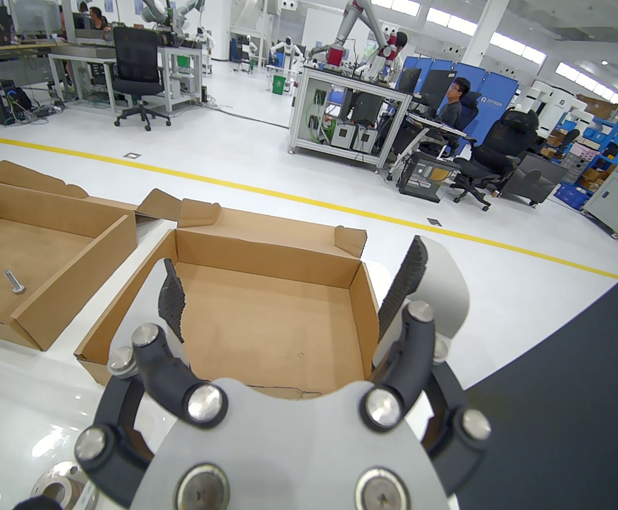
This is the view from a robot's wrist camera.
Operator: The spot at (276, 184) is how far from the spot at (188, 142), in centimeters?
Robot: About 119.8 cm.
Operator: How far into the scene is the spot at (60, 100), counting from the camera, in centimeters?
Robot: About 261.5 cm.
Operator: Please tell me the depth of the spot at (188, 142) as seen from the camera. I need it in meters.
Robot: About 2.418 m.
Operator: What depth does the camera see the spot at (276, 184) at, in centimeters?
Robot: About 214.1 cm.
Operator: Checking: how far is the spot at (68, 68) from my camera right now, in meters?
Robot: About 2.682 m.
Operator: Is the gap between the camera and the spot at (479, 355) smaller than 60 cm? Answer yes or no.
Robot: No.
